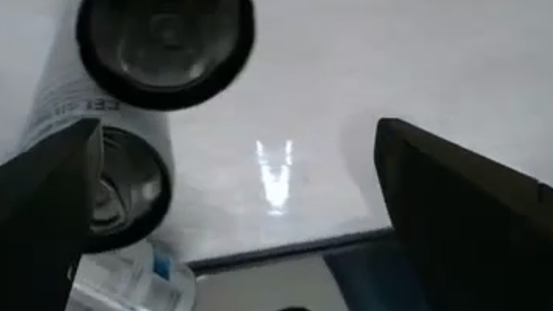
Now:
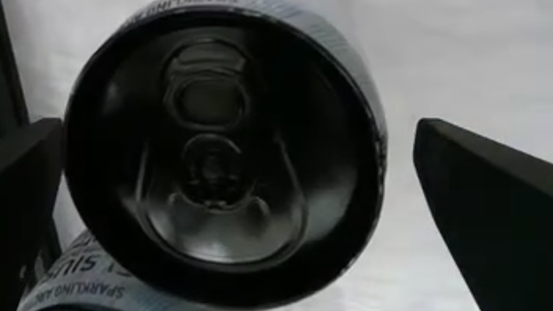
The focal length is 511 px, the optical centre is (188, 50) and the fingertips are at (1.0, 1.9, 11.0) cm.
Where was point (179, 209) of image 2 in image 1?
[146, 61]
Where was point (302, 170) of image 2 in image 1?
[211, 30]
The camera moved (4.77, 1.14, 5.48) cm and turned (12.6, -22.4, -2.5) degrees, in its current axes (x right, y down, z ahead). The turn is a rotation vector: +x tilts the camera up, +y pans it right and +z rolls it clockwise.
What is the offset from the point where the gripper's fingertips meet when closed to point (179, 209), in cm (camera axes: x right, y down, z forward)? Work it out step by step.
In image 1: (146, 61)
Lens distortion: small
With the camera's turn undone = (146, 61) rotated by (-12.6, 22.4, 2.5) degrees = (351, 183)
Parallax in x = 351 - 179 = 172 px
Pixels from centre = 351 - 188 = 163 px
Depth = (focal length · move right - pixels from centre · move ahead) / parallax = (511 · 4.77 - 163 · 5.48) / 172 = (2437.47 - 893.24) / 172 = 1544.23 / 172 = 9.0 cm
Right of the camera = (x - centre x) · depth / focal length = (179 - 188) · 9.0 / 511 = -0.2 cm
Down from the camera = (y - centre y) · depth / focal length = (209 - 50) · 9.0 / 511 = 2.8 cm
Offset = (right, down, depth) - fingertips = (-0.2, 2.8, 9.0) - (1.0, 1.9, 11.0) = (-1.2, 0.9, -2.0) cm
If I closed now, would that point be between the fingertips? yes
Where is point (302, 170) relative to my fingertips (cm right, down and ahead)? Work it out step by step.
In image 1: (211, 30)
Lens distortion: small
With the camera's turn undone = (211, 30) rotated by (-12.6, 22.4, 2.5) degrees = (428, 155)
Parallax in x = 428 - 302 = 126 px
Pixels from centre = 428 - 188 = 240 px
Depth = (focal length · move right - pixels from centre · move ahead) / parallax = (511 · 4.77 - 240 · 5.48) / 126 = (2437.47 - 1315.2) / 126 = 1122.27 / 126 = 8.9 cm
Right of the camera = (x - centre x) · depth / focal length = (302 - 188) · 8.9 / 511 = 2.0 cm
Down from the camera = (y - centre y) · depth / focal length = (170 - 50) · 8.9 / 511 = 2.1 cm
Offset = (right, down, depth) - fingertips = (2.0, 2.1, 8.9) - (1.0, 1.9, 11.0) = (1.0, 0.2, -2.1) cm
If I closed now, would that point be between the fingertips? yes
